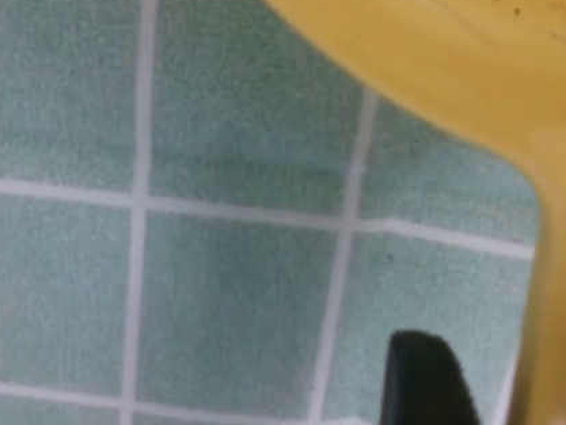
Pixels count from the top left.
What's the depth of pixel x=334, y=281 in this frame? Answer: About 16.3 centimeters
What's farther from the viewpoint: pixel x=422, y=353 or pixel x=383, y=201? Answer: Pixel x=383, y=201
Please report the distance between the lens and pixel x=361, y=131. Answer: About 15.0 centimeters
Camera-to-pixel x=525, y=241 range? Answer: About 15.8 centimeters
camera to pixel x=281, y=21 distance pls Answer: About 14.2 centimeters
How far from the camera would you say pixel x=198, y=215 is? Answer: About 15.7 centimeters
